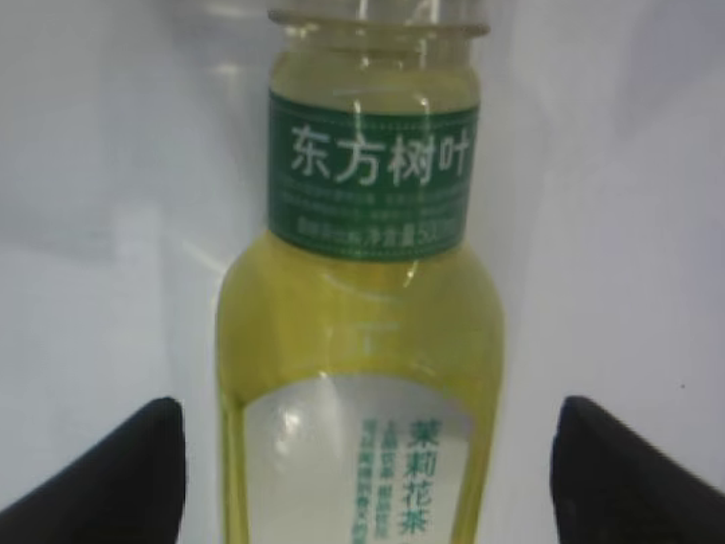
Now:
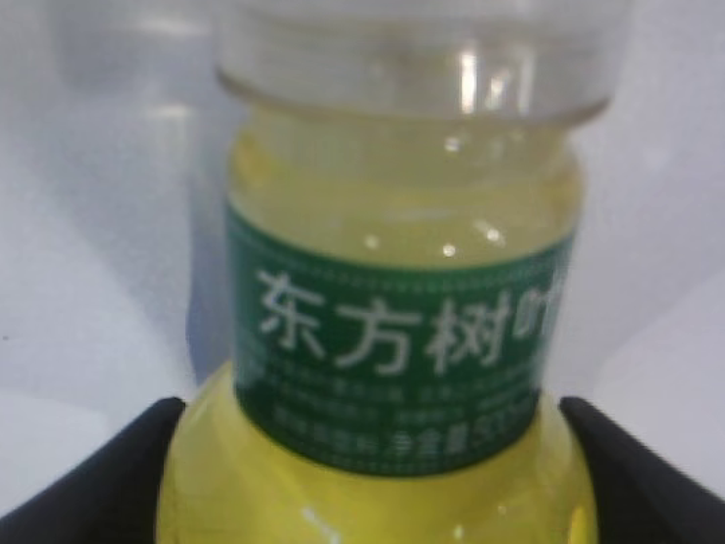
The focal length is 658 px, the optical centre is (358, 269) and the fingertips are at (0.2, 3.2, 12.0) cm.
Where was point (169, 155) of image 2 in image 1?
[226, 100]
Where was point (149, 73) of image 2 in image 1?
[217, 41]
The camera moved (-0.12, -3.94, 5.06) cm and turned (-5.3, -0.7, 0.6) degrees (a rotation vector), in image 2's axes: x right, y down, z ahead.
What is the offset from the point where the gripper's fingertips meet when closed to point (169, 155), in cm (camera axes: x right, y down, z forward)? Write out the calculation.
Same point in image 1: (226, 100)
Lens distortion: small
Without the rotation = (226, 100) rotated by (5.3, 0.7, -0.6) degrees = (229, 35)
Disparity in y = 35 - 155 = -120 px
Pixels from centre = 35 - 269 = -234 px
Depth = (focal length * move down - pixels from centre * move ahead) / disparity = (658 * (-3.94) - (-234) * 5.06) / (-120) = (-2592.52 - (-1184.04)) / (-120) = -1408.48 / (-120) = 11.7 cm
Right of the camera = (x - centre x) * depth / focal length = (169 - 358) * 11.7 / 658 = -3.4 cm
Down from the camera = (y - centre y) * depth / focal length = (155 - 269) * 11.7 / 658 = -2.0 cm
Offset = (right, down, depth) - fingertips = (-3.4, -2.0, 11.7) - (0.2, 3.2, 12.0) = (-3.6, -5.2, -0.3) cm
If I closed now, would that point be between the fingertips? no
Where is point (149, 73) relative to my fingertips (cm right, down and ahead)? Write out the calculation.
Same point in image 1: (217, 41)
Lens distortion: small
Without the rotation = (217, 41) rotated by (5.3, 0.7, -0.6) degrees = (217, -27)
Disparity in y = -27 - 73 = -100 px
Pixels from centre = -27 - 269 = -296 px
Depth = (focal length * move down - pixels from centre * move ahead) / disparity = (658 * (-3.94) - (-296) * 5.06) / (-100) = (-2592.52 - (-1497.76)) / (-100) = -1094.76 / (-100) = 10.9 cm
Right of the camera = (x - centre x) * depth / focal length = (149 - 358) * 10.9 / 658 = -3.5 cm
Down from the camera = (y - centre y) * depth / focal length = (73 - 269) * 10.9 / 658 = -3.2 cm
Offset = (right, down, depth) - fingertips = (-3.5, -3.2, 10.9) - (0.2, 3.2, 12.0) = (-3.7, -6.4, -1.1) cm
If I closed now, would that point be between the fingertips? no
